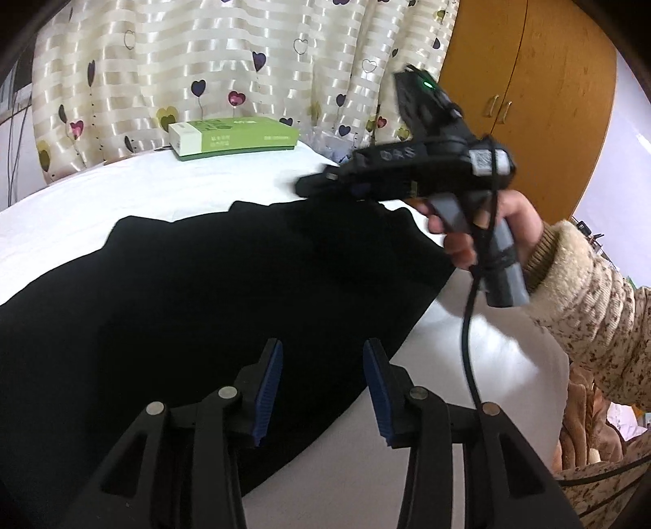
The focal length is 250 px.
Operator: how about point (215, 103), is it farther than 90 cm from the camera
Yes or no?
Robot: no
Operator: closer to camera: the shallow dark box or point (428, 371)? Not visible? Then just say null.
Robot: null
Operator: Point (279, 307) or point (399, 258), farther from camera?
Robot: point (399, 258)
